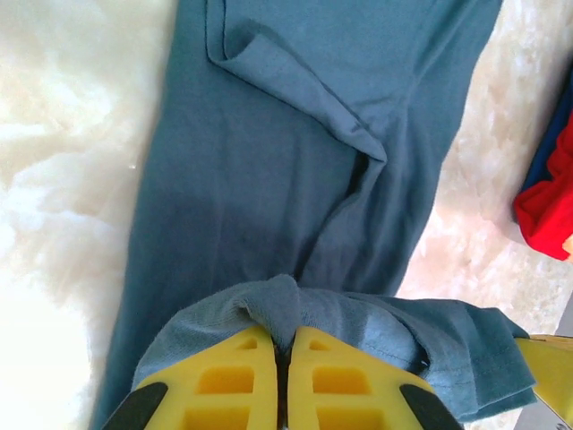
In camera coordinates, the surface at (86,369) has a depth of 17.2 centimeters.
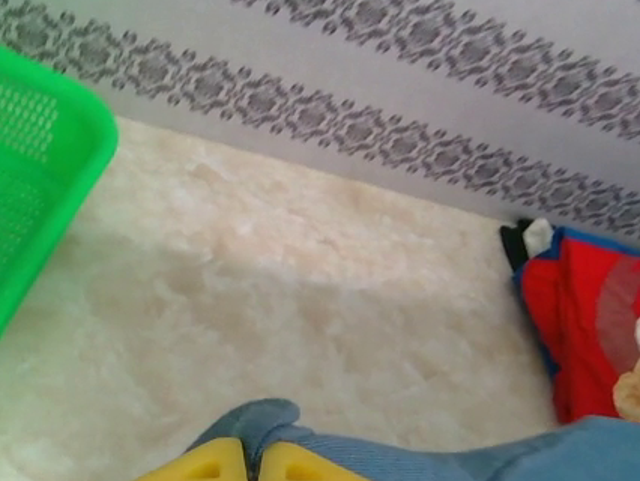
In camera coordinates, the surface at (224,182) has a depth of 64.3 centimeters.
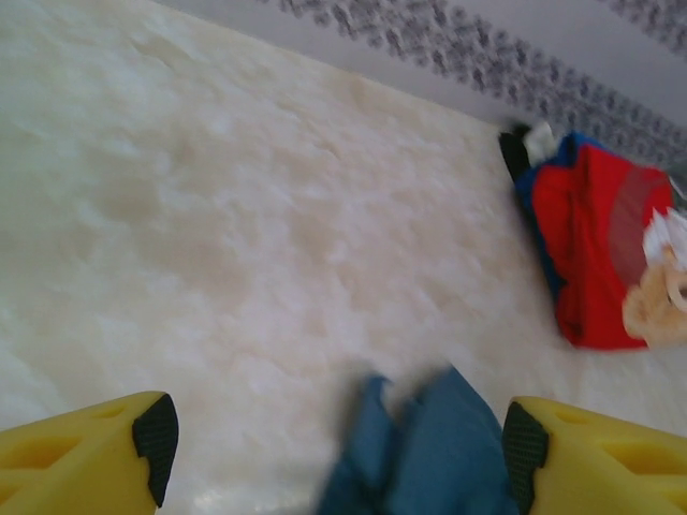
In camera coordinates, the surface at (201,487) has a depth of 22.7 centimeters.
